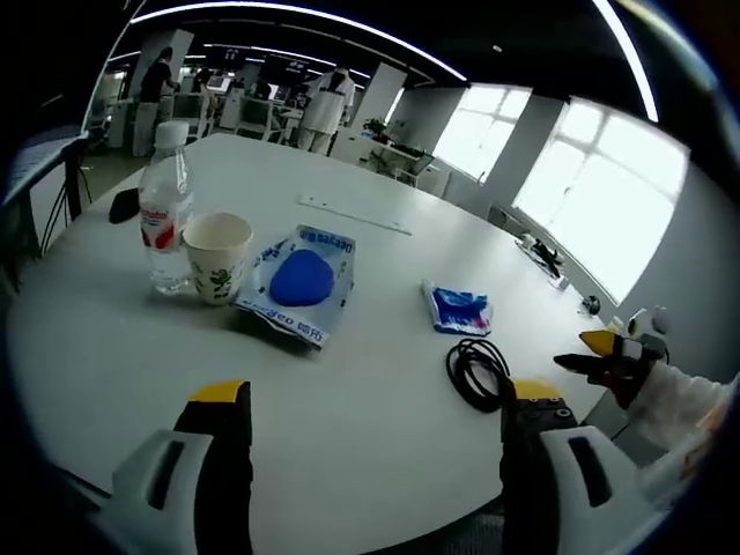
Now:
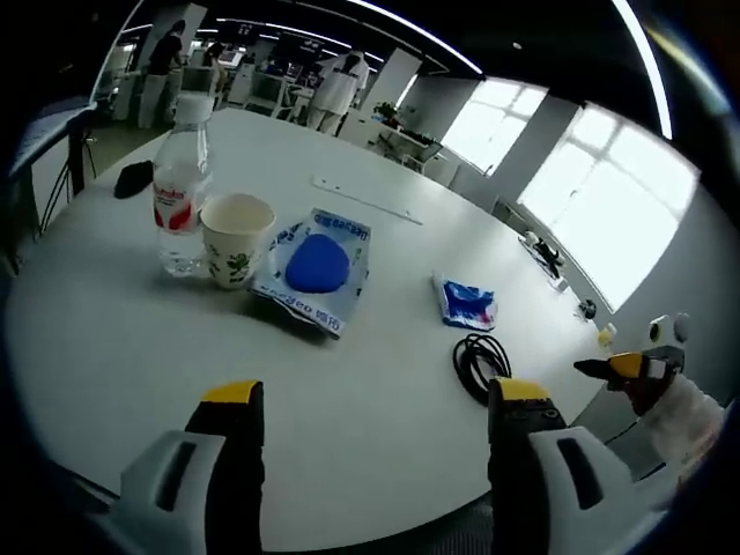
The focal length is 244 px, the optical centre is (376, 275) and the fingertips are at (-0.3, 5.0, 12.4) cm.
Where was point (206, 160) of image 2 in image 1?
[185, 181]
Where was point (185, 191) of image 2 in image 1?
[168, 211]
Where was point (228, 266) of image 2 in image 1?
[211, 282]
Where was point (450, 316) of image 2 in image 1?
[441, 322]
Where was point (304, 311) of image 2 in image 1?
[285, 323]
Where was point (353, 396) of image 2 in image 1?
[340, 406]
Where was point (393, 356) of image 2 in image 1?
[382, 366]
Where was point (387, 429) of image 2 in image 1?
[377, 439]
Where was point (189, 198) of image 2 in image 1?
[171, 218]
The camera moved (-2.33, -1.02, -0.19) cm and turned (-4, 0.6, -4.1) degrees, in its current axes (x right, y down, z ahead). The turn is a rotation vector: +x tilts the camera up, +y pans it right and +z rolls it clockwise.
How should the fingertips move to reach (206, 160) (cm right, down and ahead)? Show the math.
In image 1: (185, 181)
Lens distortion: too large to triangulate
Depth ≈ 14.6 cm
Right of the camera ≈ -13.9 cm
Down from the camera ≈ -9.4 cm
From the fingertips = (right, down, depth) − fingertips = (-13.9, -9.4, 14.6) − (-0.3, 5.0, 12.4) = (-13.6, -14.4, 2.2) cm
Between the fingers? no
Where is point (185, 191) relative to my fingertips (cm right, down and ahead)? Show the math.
In image 1: (168, 211)
Lens distortion: too large to triangulate
Depth ≈ 14.1 cm
Right of the camera ≈ -15.2 cm
Down from the camera ≈ -6.7 cm
From the fingertips = (right, down, depth) − fingertips = (-15.2, -6.7, 14.1) − (-0.3, 5.0, 12.4) = (-14.9, -11.7, 1.7) cm
Between the fingers? no
